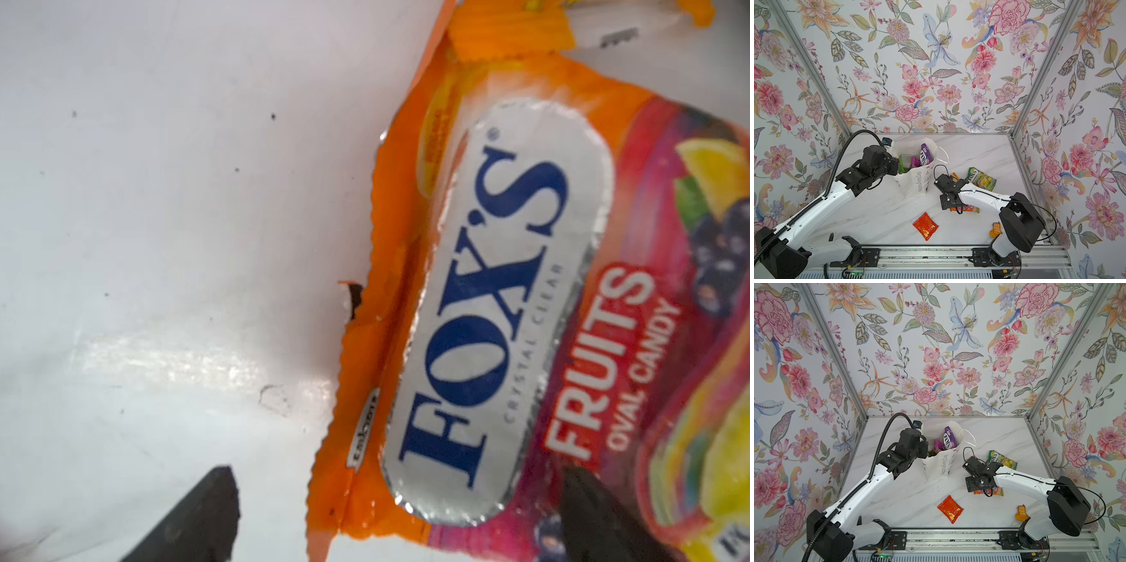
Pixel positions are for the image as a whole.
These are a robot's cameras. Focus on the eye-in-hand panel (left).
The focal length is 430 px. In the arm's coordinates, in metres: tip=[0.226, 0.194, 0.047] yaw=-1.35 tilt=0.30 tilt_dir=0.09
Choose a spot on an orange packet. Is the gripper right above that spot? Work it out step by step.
Orange packet: at (494, 315)
Where the gripper would land: (389, 477)
Error right in the image ≈ 0.023 m
Error up in the image ≈ 0.037 m
Image right, in the arm's axes = (cos(yaw), sin(yaw)) = (cos(-1.35), sin(-1.35)) = (0.219, -0.976)
Image up, in the arm's axes = (-sin(yaw), cos(yaw)) = (0.976, 0.219)
Move = error right · image right + error up · image up = 0.023 · (0.219, -0.976) + 0.037 · (0.976, 0.219) = (0.041, -0.014) m
New position = tip + move = (0.226, 0.194) + (0.041, -0.014) = (0.267, 0.180) m
Distance to move = √(0.041² + (-0.014)²) = 0.043 m
Lined up (within 0.02 m)? 0.043 ≥ 0.02, so no
